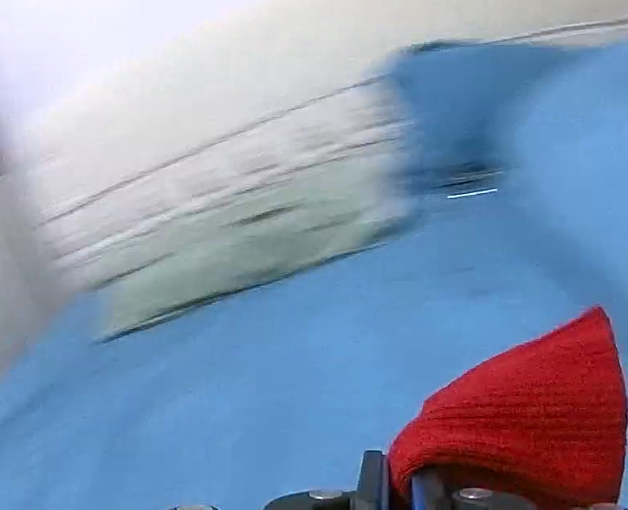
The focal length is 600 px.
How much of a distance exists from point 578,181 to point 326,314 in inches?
19.10

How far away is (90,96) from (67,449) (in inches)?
45.62

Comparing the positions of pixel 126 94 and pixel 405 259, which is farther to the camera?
pixel 126 94

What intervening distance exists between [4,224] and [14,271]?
6.48 inches

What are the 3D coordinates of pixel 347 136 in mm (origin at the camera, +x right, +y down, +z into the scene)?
(83, -308, 1552)

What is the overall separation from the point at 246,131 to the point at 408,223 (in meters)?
0.574

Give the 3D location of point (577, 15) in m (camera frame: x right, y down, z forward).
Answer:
(0.681, -0.672, 1.435)

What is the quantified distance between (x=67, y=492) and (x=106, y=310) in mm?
631

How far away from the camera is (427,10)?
1.496 meters

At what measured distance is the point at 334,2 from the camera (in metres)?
1.530

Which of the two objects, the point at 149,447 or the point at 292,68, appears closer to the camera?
the point at 149,447

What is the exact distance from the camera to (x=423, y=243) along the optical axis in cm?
111.3

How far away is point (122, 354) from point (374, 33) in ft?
3.312

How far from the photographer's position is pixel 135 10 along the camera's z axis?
165.6 cm

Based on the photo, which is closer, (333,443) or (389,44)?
(333,443)

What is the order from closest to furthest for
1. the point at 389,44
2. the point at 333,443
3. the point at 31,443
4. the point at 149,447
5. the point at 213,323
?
1. the point at 333,443
2. the point at 149,447
3. the point at 31,443
4. the point at 213,323
5. the point at 389,44

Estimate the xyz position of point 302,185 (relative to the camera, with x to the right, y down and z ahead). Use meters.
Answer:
(-0.028, -0.161, 1.393)

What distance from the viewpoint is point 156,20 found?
5.423 ft

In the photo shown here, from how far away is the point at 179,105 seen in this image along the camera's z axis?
1.626 meters

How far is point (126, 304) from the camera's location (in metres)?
1.291

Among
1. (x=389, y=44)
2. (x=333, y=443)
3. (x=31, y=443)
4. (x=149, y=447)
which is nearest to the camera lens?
(x=333, y=443)

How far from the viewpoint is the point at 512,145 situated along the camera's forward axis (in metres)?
0.863

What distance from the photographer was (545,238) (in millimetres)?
664
